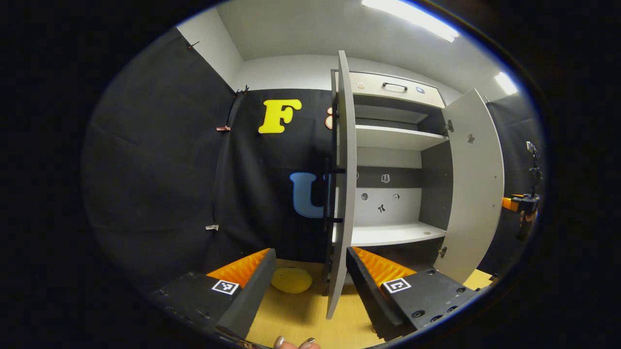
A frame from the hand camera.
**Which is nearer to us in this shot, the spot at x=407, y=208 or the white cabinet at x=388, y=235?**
The white cabinet at x=388, y=235.

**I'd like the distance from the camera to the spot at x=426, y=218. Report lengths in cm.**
62.0 cm.

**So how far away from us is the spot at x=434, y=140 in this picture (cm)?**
50.9 cm.

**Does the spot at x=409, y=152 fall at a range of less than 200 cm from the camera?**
Yes.

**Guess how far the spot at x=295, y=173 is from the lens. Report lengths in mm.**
959 mm.

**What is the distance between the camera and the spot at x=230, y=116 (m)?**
0.919 m.

